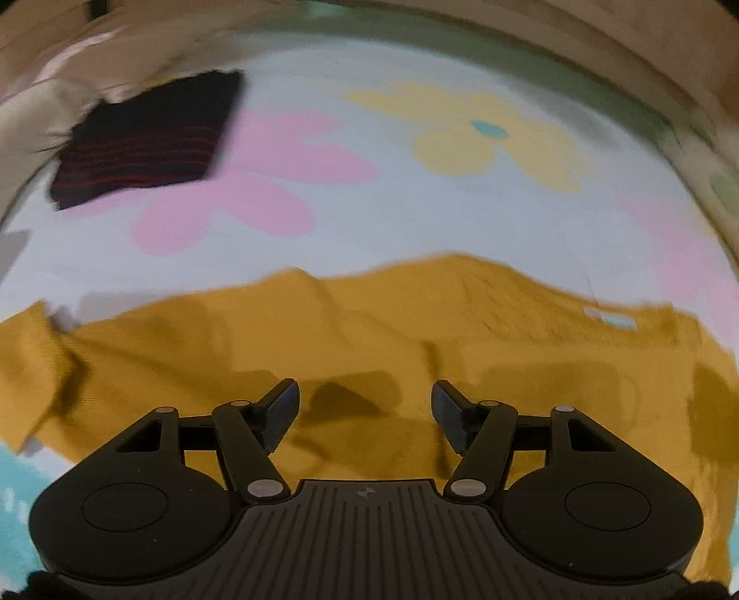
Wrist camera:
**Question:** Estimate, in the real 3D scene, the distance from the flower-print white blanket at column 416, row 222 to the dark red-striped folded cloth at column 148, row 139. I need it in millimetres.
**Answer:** around 293 millimetres

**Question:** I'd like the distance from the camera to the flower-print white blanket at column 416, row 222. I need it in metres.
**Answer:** around 0.270 metres

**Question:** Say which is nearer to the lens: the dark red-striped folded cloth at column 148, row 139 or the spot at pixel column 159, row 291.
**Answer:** the spot at pixel column 159, row 291

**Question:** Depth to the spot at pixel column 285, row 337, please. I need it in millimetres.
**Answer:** around 192 millimetres

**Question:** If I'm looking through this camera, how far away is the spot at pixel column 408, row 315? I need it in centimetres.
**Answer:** around 21.1 centimetres

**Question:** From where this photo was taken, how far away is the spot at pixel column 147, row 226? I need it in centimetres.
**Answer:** around 23.7 centimetres

